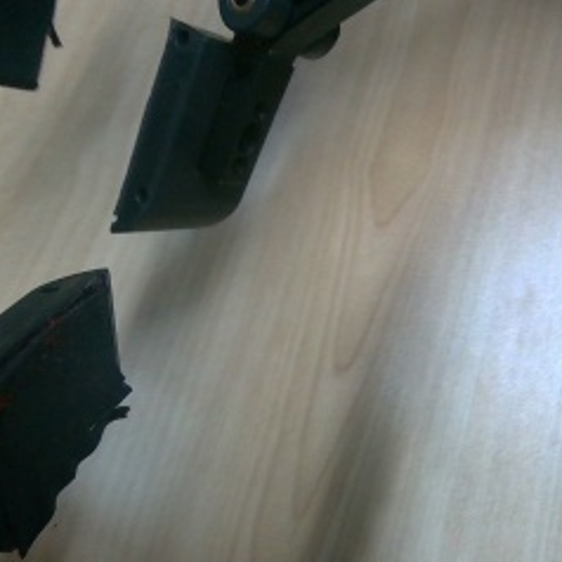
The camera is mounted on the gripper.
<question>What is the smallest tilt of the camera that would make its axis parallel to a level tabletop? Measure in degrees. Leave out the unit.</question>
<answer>71</answer>
